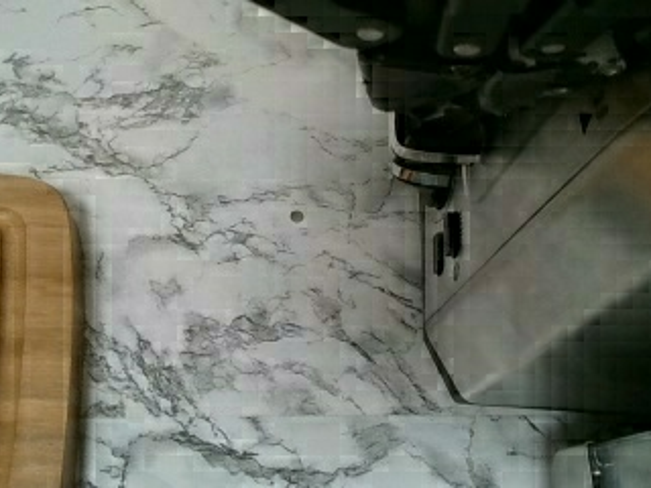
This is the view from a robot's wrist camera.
The extra depth of point [497, 192] over point [578, 157] is 4cm.
Relative to the camera, point [57, 155] sits at a depth of 28cm.
Point [434, 192] sits 23cm from the camera.
Along the camera's viewing axis, point [45, 165] is 27cm out.
Going straight from point [45, 165] to point [434, 192] covers 17cm.
